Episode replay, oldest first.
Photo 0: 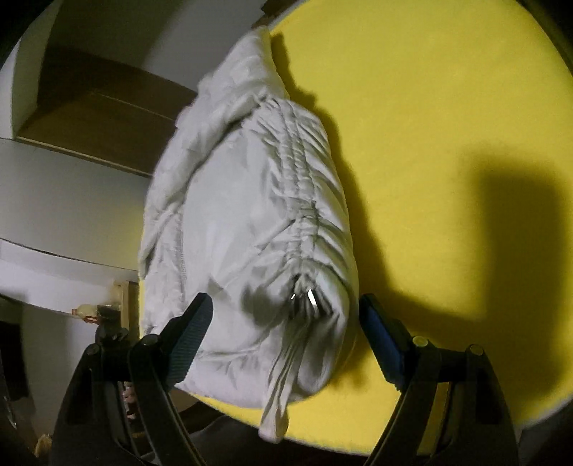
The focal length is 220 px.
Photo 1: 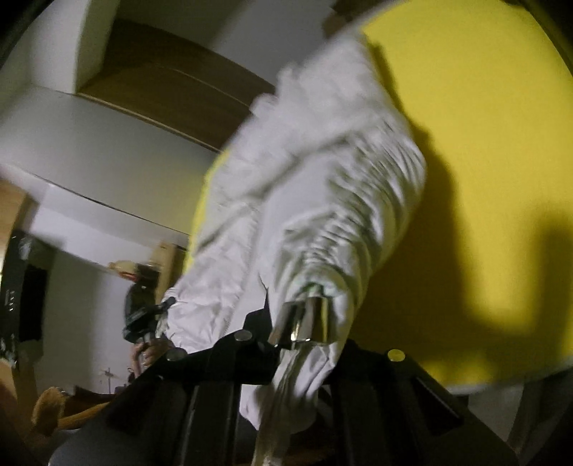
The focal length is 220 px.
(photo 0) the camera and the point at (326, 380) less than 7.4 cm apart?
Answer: No.
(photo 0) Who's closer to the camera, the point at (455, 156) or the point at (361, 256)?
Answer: The point at (455, 156).
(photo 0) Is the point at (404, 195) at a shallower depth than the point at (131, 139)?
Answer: Yes.
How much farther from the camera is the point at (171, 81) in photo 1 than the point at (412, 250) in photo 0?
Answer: 96.9 cm.
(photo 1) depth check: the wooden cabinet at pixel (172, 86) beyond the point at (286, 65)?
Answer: No.
